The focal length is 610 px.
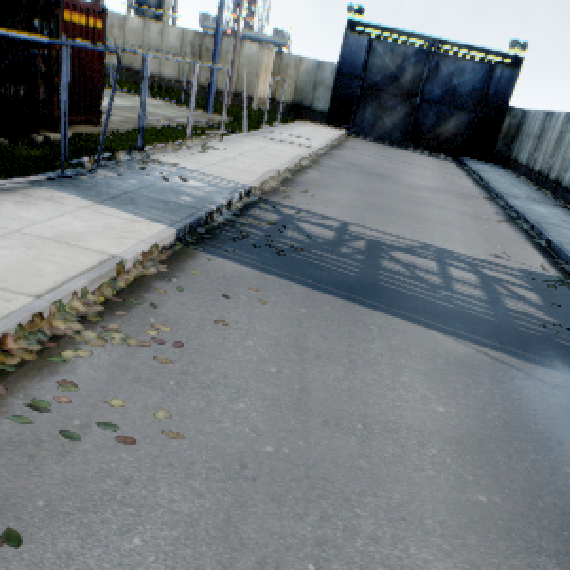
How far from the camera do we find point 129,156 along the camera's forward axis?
1462cm

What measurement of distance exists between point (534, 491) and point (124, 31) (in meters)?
41.5

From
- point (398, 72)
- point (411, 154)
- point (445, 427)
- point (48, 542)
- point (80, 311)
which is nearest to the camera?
point (48, 542)

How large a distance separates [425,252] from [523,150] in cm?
2813

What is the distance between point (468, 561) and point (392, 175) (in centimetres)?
2237

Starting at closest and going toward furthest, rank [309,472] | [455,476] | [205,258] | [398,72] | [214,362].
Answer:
[309,472]
[455,476]
[214,362]
[205,258]
[398,72]

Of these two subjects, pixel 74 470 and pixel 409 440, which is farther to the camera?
pixel 409 440

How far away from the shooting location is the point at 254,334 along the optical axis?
678 cm

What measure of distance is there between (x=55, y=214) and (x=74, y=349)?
402 cm

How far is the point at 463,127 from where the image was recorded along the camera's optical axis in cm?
4207

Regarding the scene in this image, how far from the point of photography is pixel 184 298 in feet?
24.4

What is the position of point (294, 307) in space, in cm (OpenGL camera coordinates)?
(12, -34, -790)

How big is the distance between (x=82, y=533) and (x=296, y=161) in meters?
19.0

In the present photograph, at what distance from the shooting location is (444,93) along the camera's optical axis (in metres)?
41.8

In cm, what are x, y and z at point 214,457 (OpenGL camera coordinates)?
(-52, -129, -435)

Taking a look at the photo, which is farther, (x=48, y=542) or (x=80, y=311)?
(x=80, y=311)

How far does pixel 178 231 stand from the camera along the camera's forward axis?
32.2ft

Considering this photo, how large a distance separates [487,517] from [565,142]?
28447 mm

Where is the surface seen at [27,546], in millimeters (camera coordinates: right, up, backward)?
(-1444, -1459, -3172)

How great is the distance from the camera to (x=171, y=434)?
178 inches

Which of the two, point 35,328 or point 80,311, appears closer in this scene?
point 35,328

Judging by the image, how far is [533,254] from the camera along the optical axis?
49.0ft

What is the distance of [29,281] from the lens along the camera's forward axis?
21.1 feet
